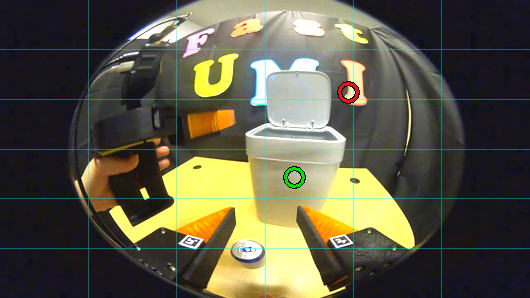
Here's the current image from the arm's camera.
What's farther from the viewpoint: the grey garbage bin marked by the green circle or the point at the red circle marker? point at the red circle marker
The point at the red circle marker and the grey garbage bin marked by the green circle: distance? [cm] 60.0
